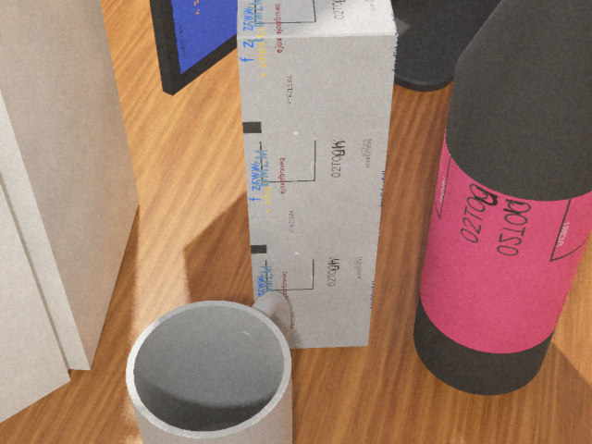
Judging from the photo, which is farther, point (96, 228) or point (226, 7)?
point (226, 7)

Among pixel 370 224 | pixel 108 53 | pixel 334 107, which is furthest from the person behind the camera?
pixel 108 53

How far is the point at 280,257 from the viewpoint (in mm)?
420

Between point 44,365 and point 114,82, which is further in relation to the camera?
point 114,82

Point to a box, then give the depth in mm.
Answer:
(316, 156), 372 mm

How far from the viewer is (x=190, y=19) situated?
47.6 cm

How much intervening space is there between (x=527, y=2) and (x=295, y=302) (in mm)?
205

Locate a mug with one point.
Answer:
[215, 375]

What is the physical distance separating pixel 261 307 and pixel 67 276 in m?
0.106

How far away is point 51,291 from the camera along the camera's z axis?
416mm

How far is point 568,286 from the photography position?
0.408m

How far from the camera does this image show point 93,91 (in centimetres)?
44.7

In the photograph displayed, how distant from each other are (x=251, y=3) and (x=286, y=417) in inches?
6.94

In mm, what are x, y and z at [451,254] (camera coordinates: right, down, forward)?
(75, 16, 396)

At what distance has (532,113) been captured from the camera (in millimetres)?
321

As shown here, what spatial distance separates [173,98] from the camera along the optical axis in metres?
0.645

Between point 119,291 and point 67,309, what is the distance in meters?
0.084

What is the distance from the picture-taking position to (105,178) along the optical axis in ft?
1.568

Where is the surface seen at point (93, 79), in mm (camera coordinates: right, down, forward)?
(-110, -78, 446)
